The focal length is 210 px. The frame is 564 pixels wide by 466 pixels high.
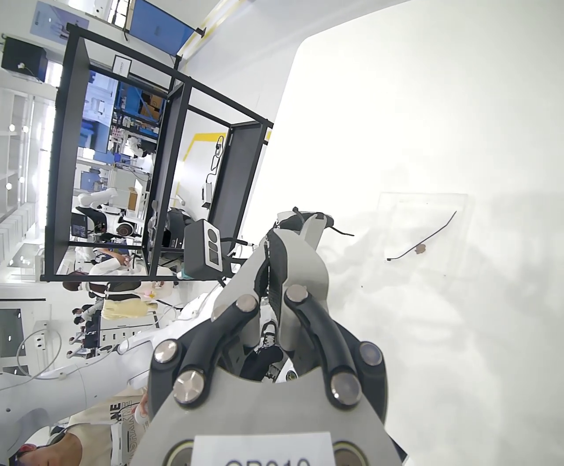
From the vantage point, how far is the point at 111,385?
0.377 m

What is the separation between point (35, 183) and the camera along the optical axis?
3.294 metres

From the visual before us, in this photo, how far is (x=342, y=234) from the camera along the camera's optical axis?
360mm

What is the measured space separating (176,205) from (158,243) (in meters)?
2.705

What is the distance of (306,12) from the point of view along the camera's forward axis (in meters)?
1.547

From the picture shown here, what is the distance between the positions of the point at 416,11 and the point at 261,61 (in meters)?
2.128

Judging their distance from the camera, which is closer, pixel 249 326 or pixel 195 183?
pixel 249 326

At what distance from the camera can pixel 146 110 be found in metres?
3.774

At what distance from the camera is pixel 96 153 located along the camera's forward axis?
11.637 ft

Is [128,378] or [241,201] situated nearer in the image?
[128,378]

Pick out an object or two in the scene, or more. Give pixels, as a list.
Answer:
- clear plastic sheet [444, 206]

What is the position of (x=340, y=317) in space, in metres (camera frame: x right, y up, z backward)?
(0.112, -0.148, -0.344)

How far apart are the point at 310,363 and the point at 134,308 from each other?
5.927ft

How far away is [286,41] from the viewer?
5.595 ft

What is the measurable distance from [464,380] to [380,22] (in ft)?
1.808

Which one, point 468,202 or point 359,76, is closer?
point 468,202

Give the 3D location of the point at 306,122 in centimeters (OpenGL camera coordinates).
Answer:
(7.4, 23.3, -46.1)

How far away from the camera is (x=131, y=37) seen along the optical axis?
141.62 inches
